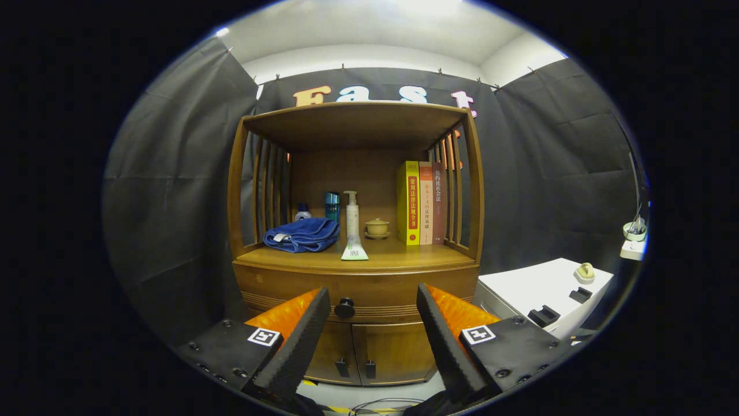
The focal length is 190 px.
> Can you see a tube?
yes
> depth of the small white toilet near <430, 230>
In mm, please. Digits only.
not found
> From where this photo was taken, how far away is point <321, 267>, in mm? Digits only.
330
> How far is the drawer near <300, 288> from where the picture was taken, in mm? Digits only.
318
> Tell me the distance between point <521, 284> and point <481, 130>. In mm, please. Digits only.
1135
